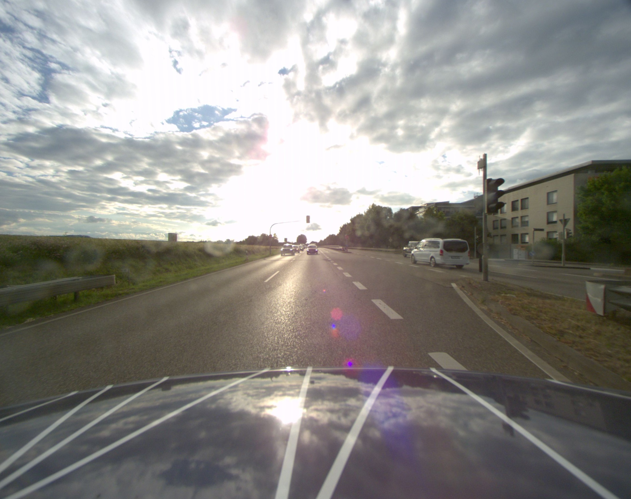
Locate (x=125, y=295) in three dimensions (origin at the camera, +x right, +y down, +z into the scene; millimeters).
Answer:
(-6646, 1578, 8219)

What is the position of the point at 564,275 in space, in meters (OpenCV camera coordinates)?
(14.70, 1.50, 14.53)

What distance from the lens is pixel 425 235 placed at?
182 feet

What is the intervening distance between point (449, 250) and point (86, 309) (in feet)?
52.8

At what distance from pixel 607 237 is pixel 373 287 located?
173 feet

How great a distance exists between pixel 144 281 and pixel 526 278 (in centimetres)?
1948

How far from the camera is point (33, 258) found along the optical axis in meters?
9.35

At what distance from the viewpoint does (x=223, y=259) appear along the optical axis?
2634 centimetres

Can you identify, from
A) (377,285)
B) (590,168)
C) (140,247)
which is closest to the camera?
(377,285)

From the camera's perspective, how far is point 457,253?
46.3 feet

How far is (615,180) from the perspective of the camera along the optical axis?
105ft

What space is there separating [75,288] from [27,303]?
3.59 feet

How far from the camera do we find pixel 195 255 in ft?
69.8

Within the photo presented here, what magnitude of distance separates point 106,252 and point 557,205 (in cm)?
5946

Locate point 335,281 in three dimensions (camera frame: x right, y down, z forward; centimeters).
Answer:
(90, 141, 1077)

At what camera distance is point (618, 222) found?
3179 cm

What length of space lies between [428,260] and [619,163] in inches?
1924

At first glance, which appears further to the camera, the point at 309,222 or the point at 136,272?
the point at 309,222

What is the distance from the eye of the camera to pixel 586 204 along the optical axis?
3333 centimetres

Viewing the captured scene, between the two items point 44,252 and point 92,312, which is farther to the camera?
point 44,252

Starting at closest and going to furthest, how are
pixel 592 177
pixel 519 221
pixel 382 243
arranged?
pixel 592 177
pixel 519 221
pixel 382 243

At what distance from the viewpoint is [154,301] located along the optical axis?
7364 mm

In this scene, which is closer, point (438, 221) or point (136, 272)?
point (136, 272)
